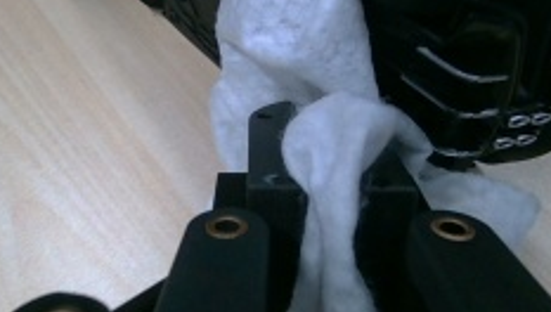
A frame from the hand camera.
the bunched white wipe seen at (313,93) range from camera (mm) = 88
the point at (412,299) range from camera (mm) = 66
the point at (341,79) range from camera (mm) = 84
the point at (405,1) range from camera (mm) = 68
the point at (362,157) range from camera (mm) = 79
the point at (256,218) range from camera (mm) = 71
